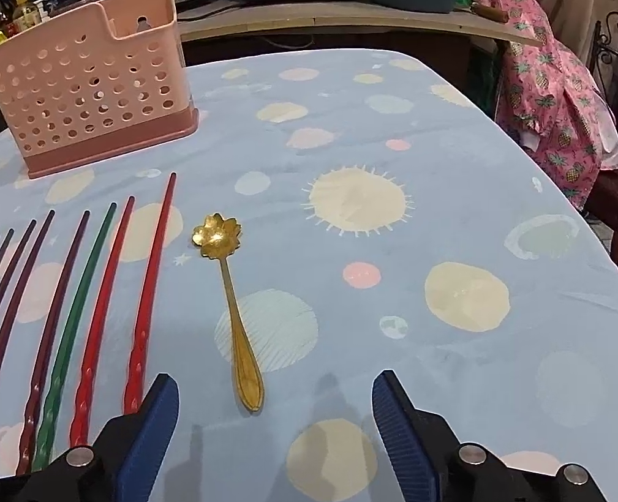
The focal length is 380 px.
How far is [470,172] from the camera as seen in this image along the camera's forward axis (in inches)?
10.24

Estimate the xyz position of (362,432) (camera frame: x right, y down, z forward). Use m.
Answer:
(0.023, 0.071, 0.138)

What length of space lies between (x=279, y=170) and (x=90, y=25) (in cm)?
19.9

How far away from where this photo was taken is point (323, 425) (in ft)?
0.463

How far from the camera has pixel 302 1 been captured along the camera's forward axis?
722 mm

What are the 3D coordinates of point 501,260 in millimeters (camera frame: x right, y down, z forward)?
(112, 3, 199)

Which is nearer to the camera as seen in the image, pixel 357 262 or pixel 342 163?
pixel 357 262

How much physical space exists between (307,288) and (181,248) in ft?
0.265

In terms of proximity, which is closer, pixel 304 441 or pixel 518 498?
pixel 518 498

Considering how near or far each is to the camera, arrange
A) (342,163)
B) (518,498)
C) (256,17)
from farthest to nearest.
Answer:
1. (256,17)
2. (342,163)
3. (518,498)

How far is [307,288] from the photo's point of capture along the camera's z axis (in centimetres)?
19.2

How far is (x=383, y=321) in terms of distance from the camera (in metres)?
0.175

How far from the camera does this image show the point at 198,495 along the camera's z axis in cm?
12.0

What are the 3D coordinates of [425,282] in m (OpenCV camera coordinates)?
(0.061, 0.015, 0.190)

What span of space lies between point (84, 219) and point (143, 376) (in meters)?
0.145

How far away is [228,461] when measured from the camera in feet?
0.430

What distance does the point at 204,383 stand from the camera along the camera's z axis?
0.156 m

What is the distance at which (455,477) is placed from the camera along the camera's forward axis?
0.066 meters

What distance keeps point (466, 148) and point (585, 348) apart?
18.5 cm

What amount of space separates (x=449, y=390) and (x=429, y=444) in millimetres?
80

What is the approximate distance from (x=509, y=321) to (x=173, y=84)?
0.304 meters

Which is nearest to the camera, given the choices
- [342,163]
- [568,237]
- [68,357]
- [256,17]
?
[68,357]

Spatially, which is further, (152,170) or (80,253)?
(152,170)
